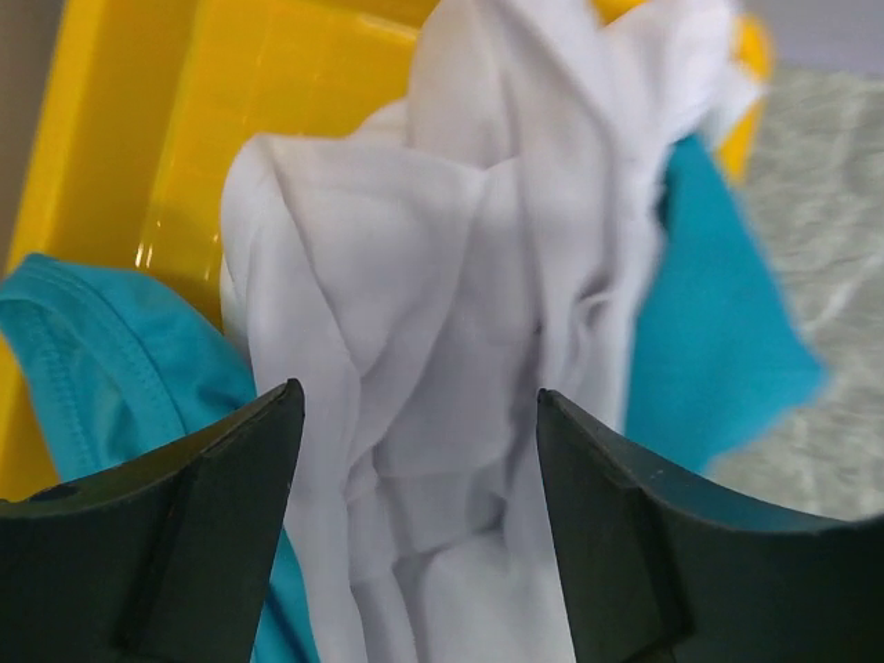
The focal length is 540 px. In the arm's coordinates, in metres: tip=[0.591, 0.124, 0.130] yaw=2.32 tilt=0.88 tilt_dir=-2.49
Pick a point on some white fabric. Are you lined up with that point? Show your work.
White fabric: pixel (434, 265)
Spot straight below the gripper: (409, 383)
Error right in the picture ≈ 0.008 m
Error up in the picture ≈ 0.041 m
Picture right, in the arm's axes = (cos(yaw), sin(yaw)) = (cos(2.32), sin(2.32)) = (-0.681, 0.732)
Picture up, in the arm's axes = (-sin(yaw), cos(yaw)) = (-0.732, -0.681)
Move = error right × picture right + error up × picture up = 0.008 × (-0.681, 0.732) + 0.041 × (-0.732, -0.681) = (-0.035, -0.022) m
Goal = tip + move = (0.591, 0.124) + (-0.035, -0.022) = (0.556, 0.102) m
Length of the move = √((-0.035)² + (-0.022)²) = 0.041 m
Lined up (within 0.02 m)? 0.041 ≥ 0.02, so no
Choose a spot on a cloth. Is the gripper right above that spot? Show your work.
Cloth: pixel (127, 369)
Spot straight below the gripper: (409, 383)
Error right in the picture ≈ -0.094 m
Error up in the picture ≈ 0.004 m
Picture right, in the arm's axes = (cos(yaw), sin(yaw)) = (cos(2.32), sin(2.32)) = (-0.681, 0.732)
Picture up, in the arm's axes = (-sin(yaw), cos(yaw)) = (-0.732, -0.681)
Move = error right × picture right + error up × picture up = -0.094 × (-0.681, 0.732) + 0.004 × (-0.732, -0.681) = (0.061, -0.072) m
Goal = tip + move = (0.591, 0.124) + (0.061, -0.072) = (0.652, 0.052) m
Length of the move = √(0.061² + (-0.072)²) = 0.094 m
Lined up (within 0.02 m)? 0.094 ≥ 0.02, so no
